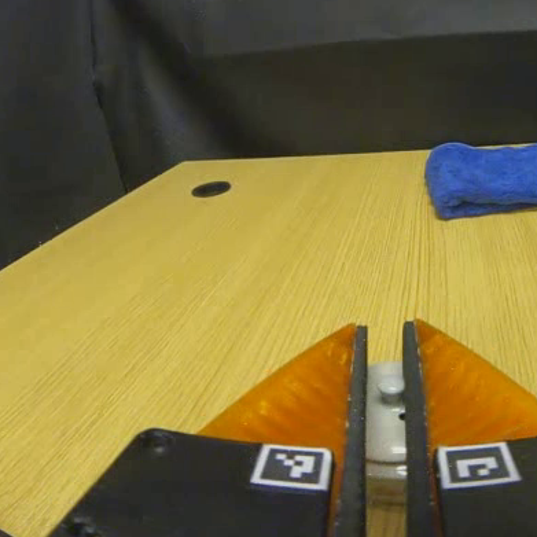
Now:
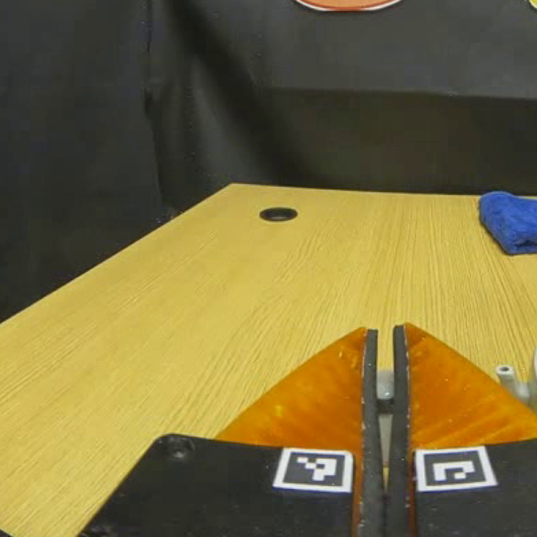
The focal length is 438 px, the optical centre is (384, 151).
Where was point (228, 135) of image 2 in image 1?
[180, 113]
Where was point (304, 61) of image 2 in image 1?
[237, 26]
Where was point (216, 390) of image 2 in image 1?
[72, 377]
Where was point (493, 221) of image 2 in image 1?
[432, 180]
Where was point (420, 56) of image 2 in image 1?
[354, 4]
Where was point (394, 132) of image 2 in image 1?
[338, 89]
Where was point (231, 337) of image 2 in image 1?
[107, 322]
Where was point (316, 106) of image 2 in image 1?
[255, 71]
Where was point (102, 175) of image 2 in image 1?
[63, 169]
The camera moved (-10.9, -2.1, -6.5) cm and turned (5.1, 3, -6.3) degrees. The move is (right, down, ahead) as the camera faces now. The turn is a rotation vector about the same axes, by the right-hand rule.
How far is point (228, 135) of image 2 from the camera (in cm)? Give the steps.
In image 1: (180, 113)
Lens distortion: too large to triangulate
Depth ~ 77.5 cm
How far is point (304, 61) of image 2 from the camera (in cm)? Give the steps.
In image 1: (237, 26)
Lens distortion: too large to triangulate
Depth ~ 71.7 cm
